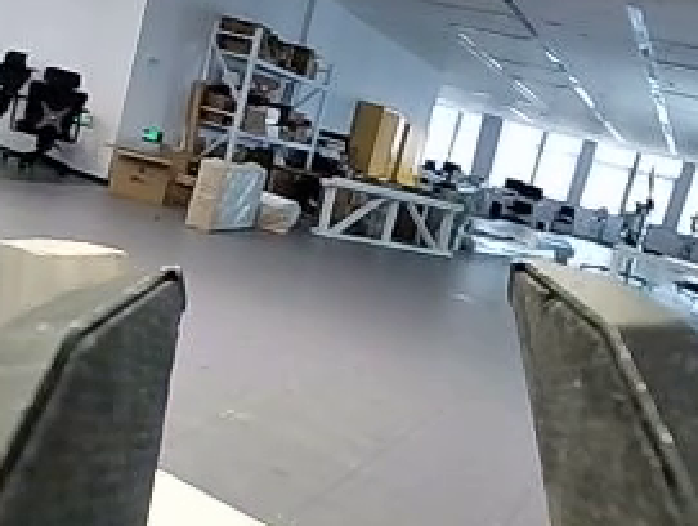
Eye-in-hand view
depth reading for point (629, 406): 6.7 cm
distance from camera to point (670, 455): 6.2 cm
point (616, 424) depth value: 6.9 cm
